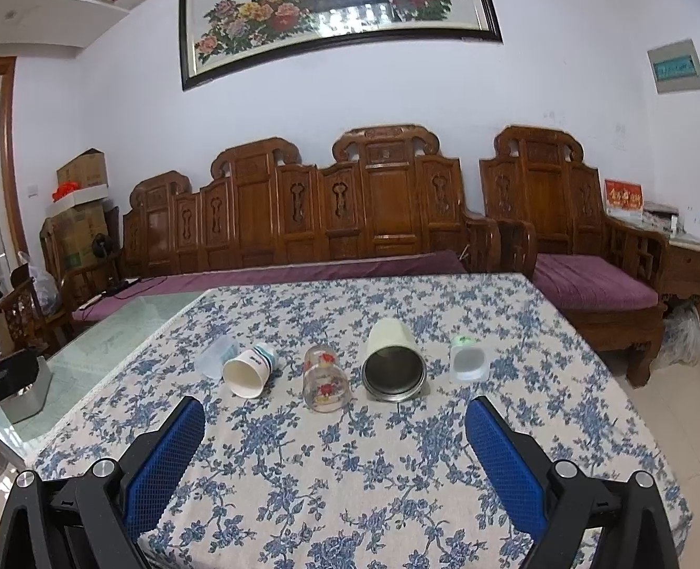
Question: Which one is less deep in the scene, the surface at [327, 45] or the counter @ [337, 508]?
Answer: the counter @ [337, 508]

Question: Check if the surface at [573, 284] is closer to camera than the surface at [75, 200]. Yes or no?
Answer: yes

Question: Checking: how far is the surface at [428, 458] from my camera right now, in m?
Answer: 0.33 meters

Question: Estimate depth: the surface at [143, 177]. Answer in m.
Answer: 1.74 meters

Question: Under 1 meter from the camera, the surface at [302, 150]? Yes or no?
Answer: no

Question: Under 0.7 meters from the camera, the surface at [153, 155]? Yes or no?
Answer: no

